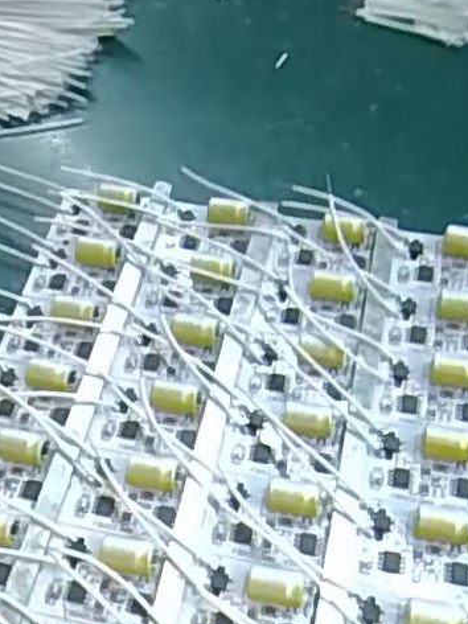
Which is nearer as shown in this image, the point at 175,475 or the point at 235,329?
the point at 175,475

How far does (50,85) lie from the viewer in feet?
0.96

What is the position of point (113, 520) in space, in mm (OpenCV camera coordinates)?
(-30, 52, 191)

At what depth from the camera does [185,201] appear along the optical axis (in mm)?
258

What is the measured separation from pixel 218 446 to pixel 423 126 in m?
0.14

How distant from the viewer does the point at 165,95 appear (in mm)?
296

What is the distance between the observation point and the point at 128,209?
0.824 ft

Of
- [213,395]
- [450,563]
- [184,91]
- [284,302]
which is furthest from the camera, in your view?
[184,91]

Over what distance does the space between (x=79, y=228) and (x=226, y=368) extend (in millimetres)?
69

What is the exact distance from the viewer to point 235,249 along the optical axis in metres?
0.24

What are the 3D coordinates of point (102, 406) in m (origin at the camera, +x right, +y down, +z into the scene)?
(-0.035, 0.025, 0.211)

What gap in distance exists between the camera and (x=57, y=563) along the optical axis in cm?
18.3

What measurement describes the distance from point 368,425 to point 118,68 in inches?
6.87

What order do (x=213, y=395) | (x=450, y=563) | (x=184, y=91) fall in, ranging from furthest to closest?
(x=184, y=91) → (x=213, y=395) → (x=450, y=563)

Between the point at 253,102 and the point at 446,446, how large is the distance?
15.0 cm

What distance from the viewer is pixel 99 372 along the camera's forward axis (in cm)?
21.7

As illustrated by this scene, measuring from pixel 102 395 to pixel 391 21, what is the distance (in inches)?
7.61

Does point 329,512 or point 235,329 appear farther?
point 235,329

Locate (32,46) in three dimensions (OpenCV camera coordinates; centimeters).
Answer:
(-7.5, -9.7, 30.4)

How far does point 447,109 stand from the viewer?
28.4cm

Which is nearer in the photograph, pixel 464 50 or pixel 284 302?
pixel 284 302

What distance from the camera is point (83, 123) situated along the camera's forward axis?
29.0 centimetres

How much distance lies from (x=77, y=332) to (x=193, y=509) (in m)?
0.06
